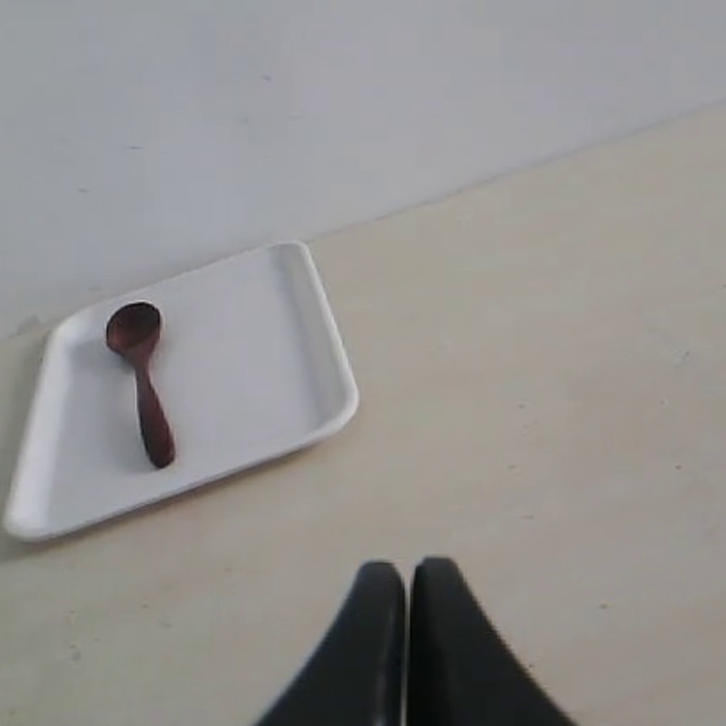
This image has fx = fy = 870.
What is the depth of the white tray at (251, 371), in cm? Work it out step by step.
True span ≈ 19.6 cm
Opposite edges: (23, 438), (335, 330)
Span in pixels = sqrt((335 - 23)^2 + (438 - 330)^2) = 330 px
Depth = focal length * true span / span in pixels = 870 * 19.6 / 330 = 51.7 cm
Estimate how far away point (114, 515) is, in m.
0.450
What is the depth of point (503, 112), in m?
0.646
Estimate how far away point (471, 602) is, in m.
0.100
